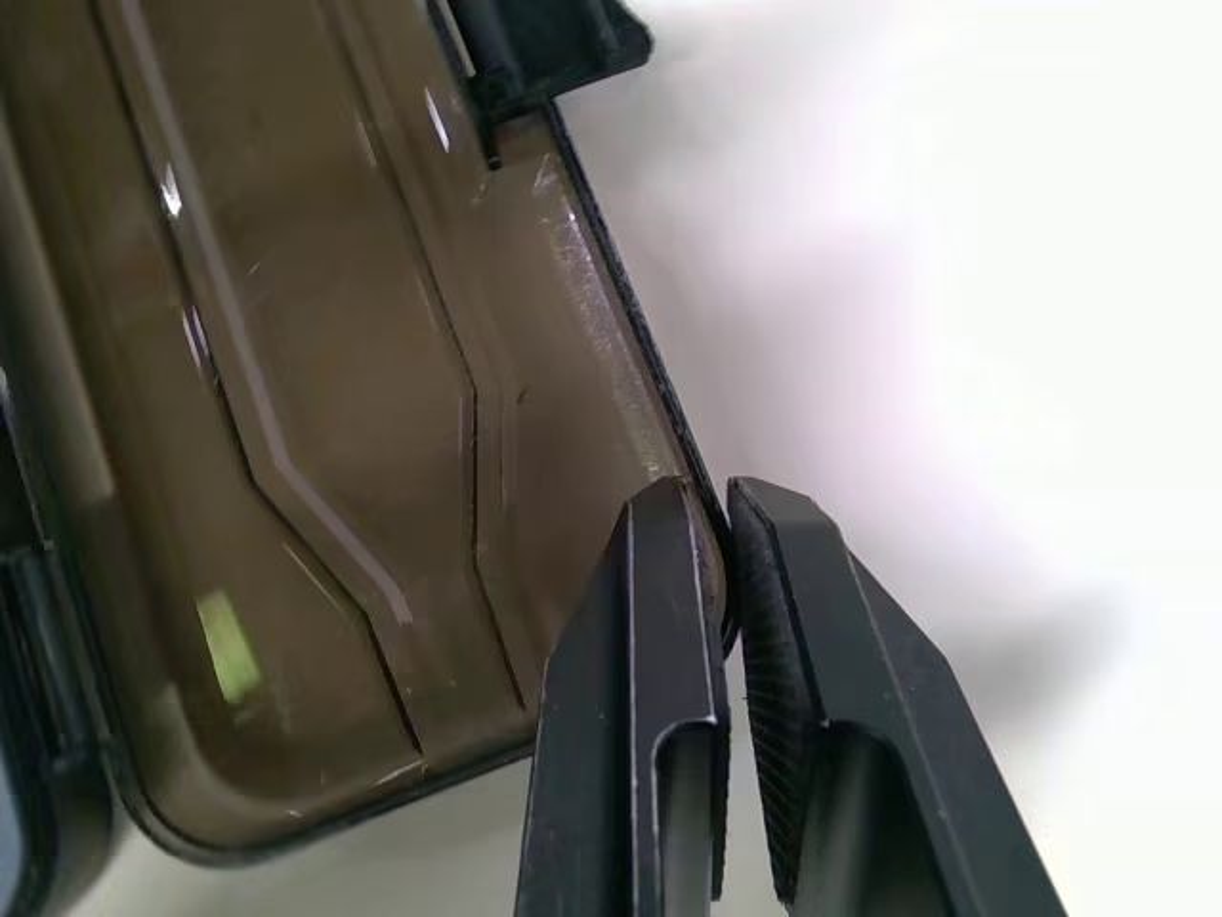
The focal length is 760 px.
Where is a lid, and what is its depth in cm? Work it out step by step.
Location: (354, 405)
Edge pixels: (45, 440), (651, 350)
Apparent size = sqrt((651 - 45)**2 + (440 - 350)**2) = 613 px
True size ~ 8.3 cm
Depth = focal length * true size / apparent size = 760 * 8.3 / 613 = 10.3 cm
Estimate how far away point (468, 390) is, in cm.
10.7
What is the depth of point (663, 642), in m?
0.07
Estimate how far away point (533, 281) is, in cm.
11.0
